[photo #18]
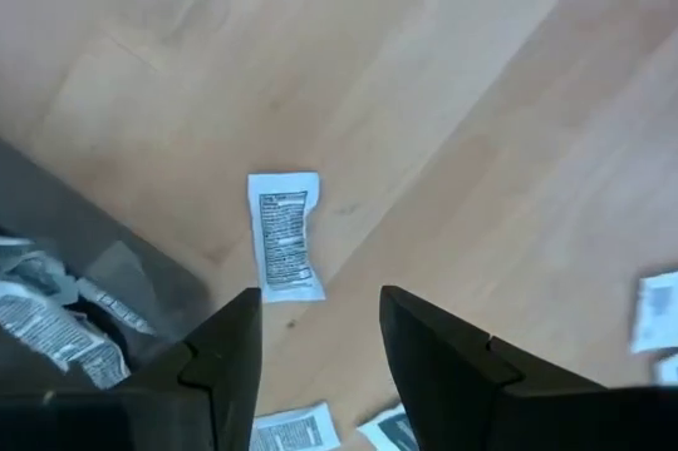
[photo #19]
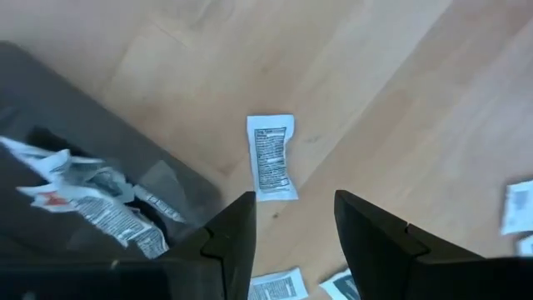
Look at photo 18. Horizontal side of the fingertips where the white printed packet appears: right
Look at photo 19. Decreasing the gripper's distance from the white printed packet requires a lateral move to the right.
